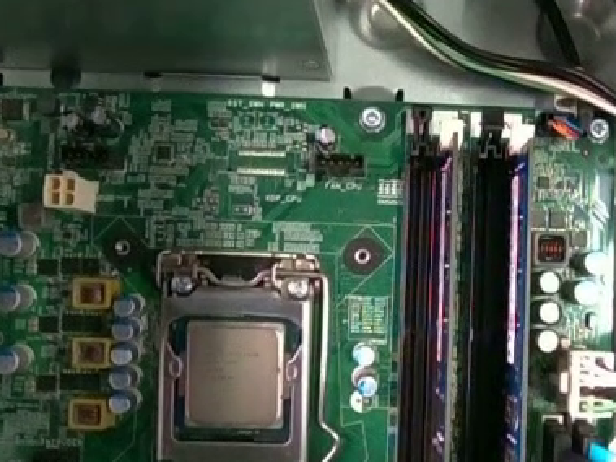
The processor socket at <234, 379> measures 1.2 inches across.
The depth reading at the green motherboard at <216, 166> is 8.0 inches.
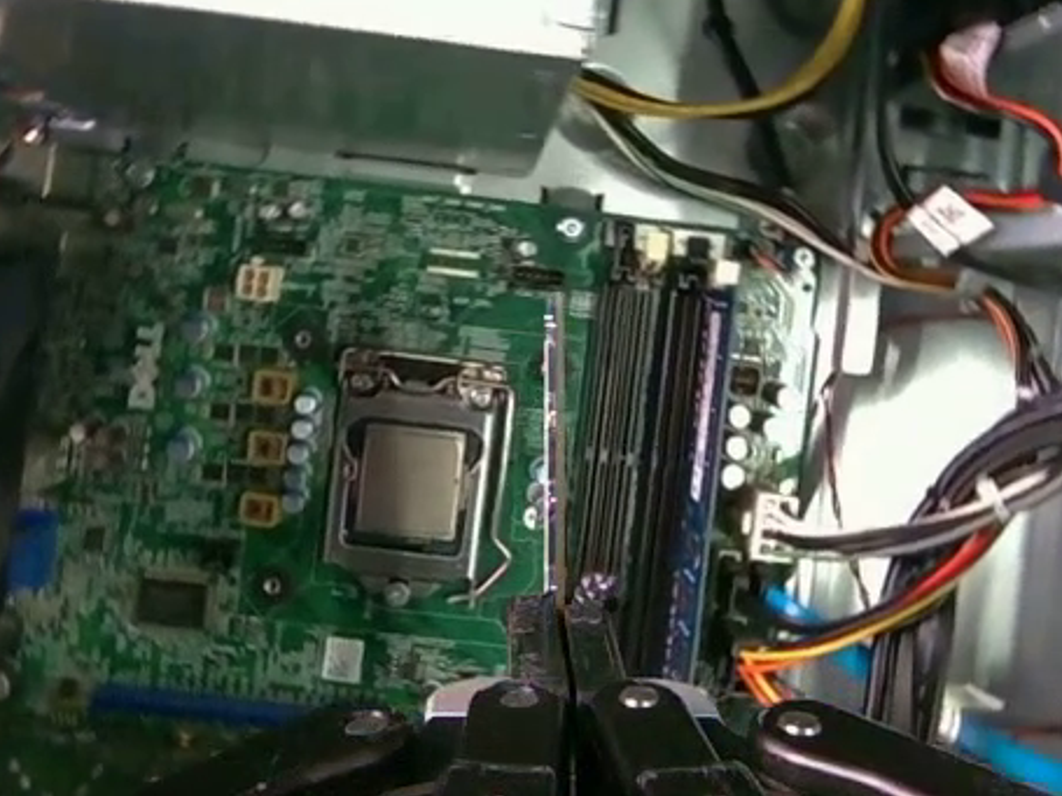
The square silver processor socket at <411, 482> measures 1.3 inches across.
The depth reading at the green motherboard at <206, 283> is 11.0 inches.
